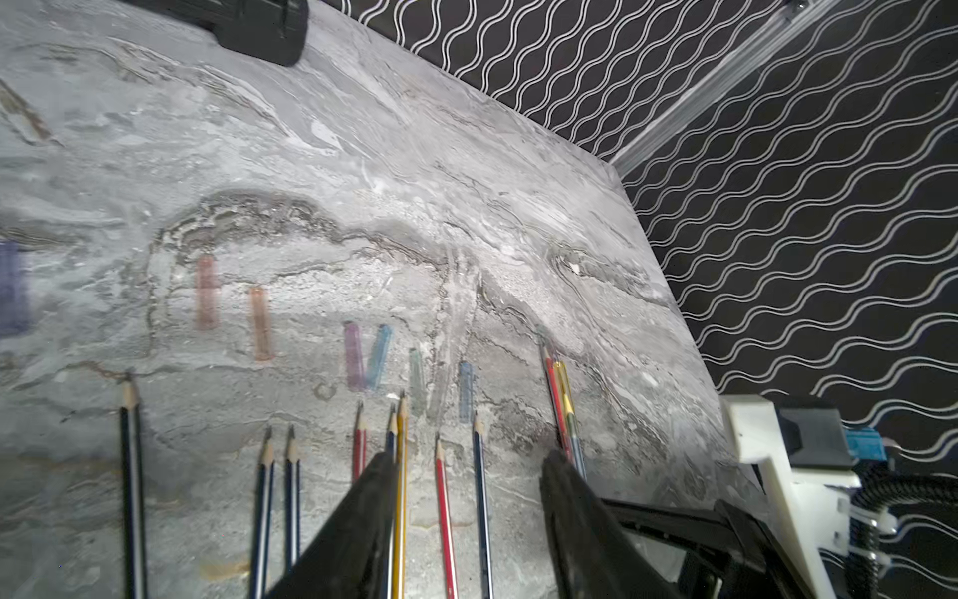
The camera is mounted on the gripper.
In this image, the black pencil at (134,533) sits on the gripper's left.
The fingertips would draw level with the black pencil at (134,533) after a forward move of 2.5cm.
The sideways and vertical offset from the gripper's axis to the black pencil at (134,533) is 15.3cm left and 7.6cm down.
